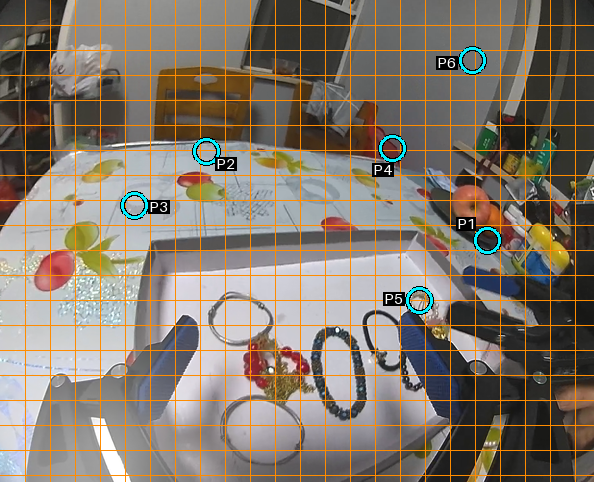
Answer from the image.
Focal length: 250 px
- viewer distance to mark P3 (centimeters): 26.3
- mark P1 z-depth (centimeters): 39.7
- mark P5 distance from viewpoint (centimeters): 24.8
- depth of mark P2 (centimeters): 42.9
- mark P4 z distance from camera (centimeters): 109.1
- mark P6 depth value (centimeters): 73.1
